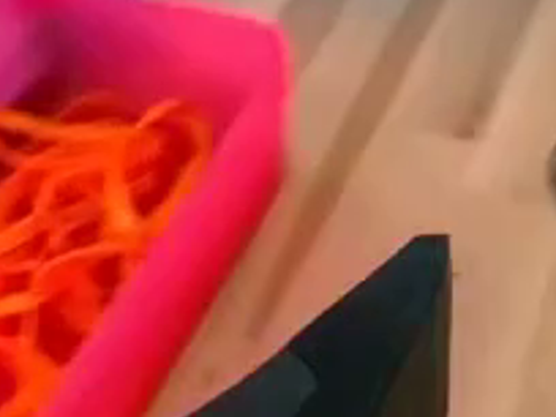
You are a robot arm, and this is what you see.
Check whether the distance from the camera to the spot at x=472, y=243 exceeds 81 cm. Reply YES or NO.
NO.
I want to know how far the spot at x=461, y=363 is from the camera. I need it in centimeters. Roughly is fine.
31 cm or so.
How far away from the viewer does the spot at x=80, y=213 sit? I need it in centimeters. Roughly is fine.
I'd estimate 34 cm.
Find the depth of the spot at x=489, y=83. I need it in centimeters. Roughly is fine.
Maybe 38 cm.
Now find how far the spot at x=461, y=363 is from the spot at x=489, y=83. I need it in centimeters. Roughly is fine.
That's roughly 13 cm.
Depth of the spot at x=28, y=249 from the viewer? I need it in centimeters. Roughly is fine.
Roughly 34 cm.
